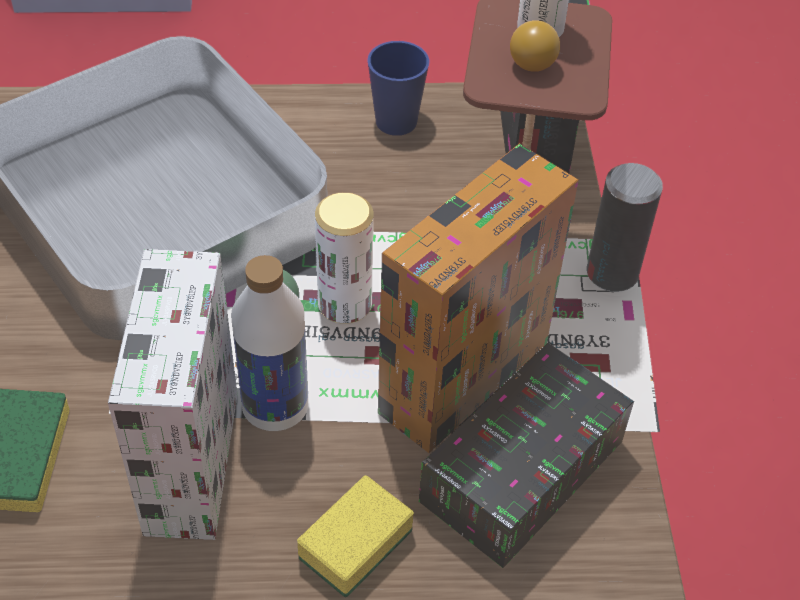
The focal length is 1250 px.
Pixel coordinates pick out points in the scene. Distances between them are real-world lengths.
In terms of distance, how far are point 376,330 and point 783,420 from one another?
49.34 inches

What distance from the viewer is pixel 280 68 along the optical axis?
2802 millimetres

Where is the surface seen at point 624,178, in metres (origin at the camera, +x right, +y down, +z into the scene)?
(0.209, -0.113, 1.162)

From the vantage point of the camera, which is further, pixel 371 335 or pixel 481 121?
pixel 481 121

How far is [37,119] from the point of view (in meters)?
1.327

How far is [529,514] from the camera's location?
3.344ft

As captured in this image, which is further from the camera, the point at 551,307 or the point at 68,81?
the point at 68,81

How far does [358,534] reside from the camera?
103.1 cm

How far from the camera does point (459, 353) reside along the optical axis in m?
1.043

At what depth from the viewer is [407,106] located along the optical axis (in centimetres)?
134.9

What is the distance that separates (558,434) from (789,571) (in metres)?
1.146

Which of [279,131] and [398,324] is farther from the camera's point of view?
[279,131]

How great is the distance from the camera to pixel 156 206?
1.302 m

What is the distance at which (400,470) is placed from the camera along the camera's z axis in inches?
43.67

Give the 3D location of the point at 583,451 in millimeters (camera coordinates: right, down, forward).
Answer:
(154, 127, 1049)

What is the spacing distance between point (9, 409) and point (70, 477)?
0.272 feet

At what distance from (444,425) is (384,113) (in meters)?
0.406

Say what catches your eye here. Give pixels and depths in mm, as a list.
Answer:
- can (623,226): 1172 mm
